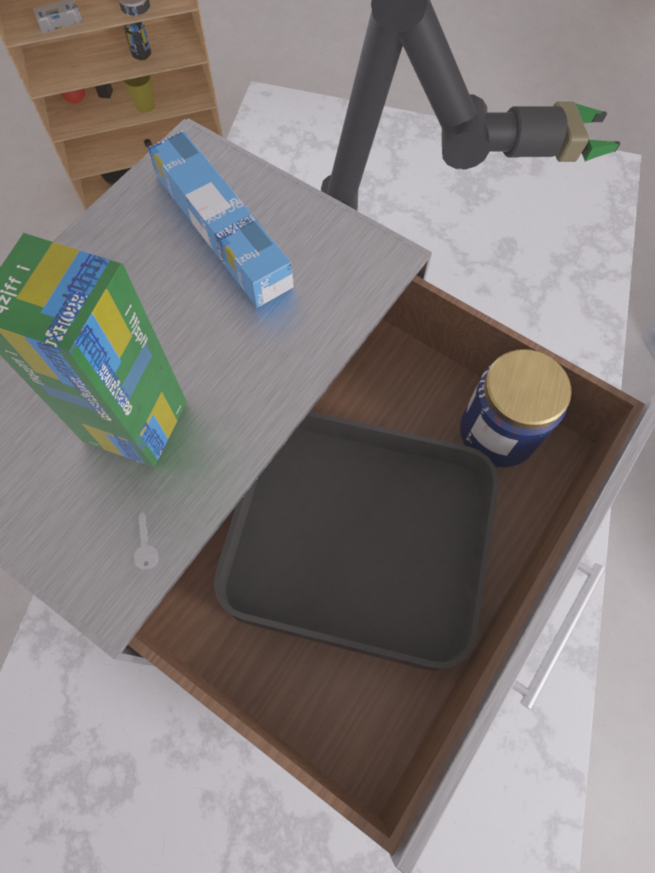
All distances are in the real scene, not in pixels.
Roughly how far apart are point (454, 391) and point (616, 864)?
5.103ft

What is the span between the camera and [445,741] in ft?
1.632

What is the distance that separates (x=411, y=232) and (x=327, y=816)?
1.072 meters

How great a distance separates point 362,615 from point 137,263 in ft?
1.368

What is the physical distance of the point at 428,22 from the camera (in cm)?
80.4

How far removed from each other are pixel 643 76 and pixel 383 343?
2.722m

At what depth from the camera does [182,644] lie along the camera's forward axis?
0.617m

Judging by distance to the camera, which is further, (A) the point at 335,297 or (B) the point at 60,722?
(B) the point at 60,722

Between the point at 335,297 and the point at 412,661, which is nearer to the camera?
the point at 412,661

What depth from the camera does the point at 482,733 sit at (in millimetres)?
479

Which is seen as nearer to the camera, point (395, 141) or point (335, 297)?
point (335, 297)

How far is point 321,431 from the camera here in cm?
69.3

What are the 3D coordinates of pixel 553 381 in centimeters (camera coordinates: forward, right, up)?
(59.8, 21.5, 5.2)

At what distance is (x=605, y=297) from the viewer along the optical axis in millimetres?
1258

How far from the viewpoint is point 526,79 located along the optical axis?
8.759ft

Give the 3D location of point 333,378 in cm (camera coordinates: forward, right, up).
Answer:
(58.5, 0.5, 5.3)

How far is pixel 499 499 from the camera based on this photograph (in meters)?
0.675
